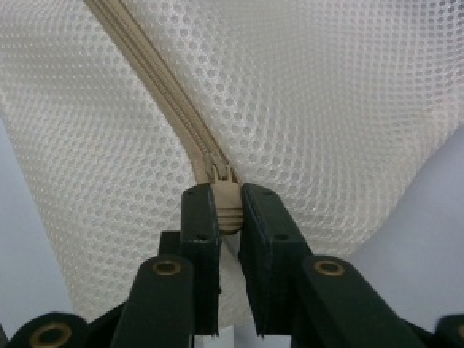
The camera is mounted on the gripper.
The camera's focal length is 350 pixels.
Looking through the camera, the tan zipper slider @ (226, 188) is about 3.7 inches away.
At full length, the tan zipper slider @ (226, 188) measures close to 0.9 inches.
